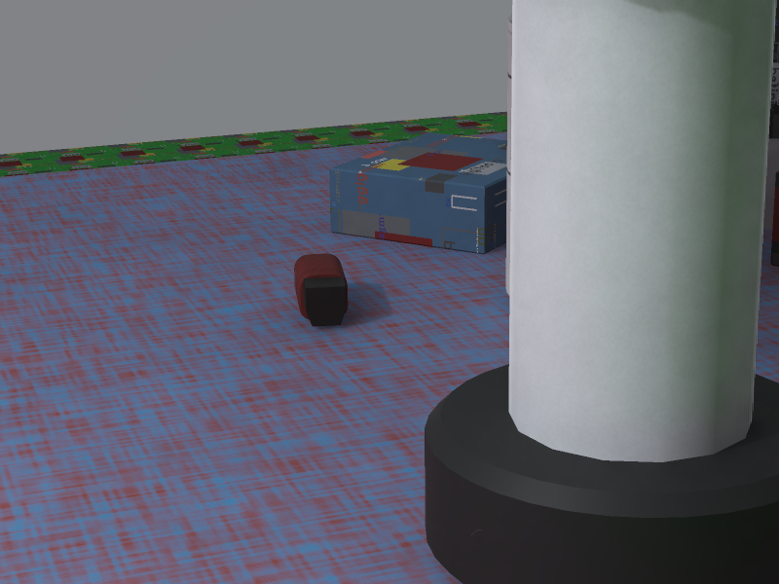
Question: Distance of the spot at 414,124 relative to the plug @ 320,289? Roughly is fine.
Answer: Straight line: 4.97 m.

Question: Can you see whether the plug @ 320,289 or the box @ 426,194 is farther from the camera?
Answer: Probably the box.

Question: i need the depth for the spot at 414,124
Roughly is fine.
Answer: It's roughly 5.50 m from the lens.

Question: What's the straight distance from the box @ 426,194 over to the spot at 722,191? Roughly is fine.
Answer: I'd say 0.32 m.

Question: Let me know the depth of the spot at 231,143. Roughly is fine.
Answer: It's about 5.23 m away.

